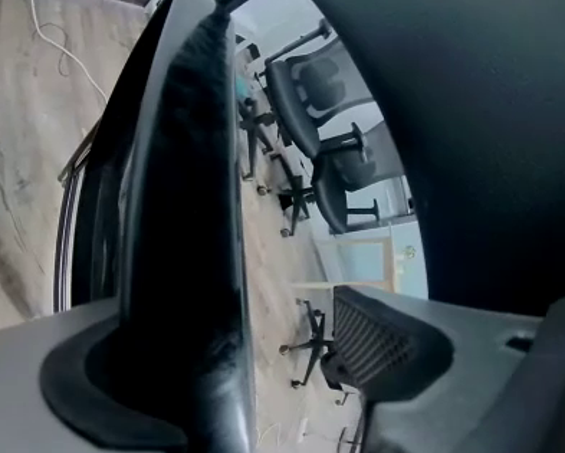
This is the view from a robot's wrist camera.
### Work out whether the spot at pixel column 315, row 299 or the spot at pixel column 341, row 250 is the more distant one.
The farther one is the spot at pixel column 341, row 250.

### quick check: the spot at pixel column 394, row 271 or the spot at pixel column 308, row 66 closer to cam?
The spot at pixel column 308, row 66 is nearer the lens.

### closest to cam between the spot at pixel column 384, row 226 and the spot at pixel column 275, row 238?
The spot at pixel column 275, row 238 is closest.

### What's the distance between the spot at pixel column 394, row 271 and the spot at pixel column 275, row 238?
~2.7ft

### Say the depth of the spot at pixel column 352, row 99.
I'd estimate 4.1ft.

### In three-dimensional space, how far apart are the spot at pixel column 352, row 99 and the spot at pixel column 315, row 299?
Approximately 5.7ft.

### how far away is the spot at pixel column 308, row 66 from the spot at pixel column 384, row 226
They're about 5.4ft apart.

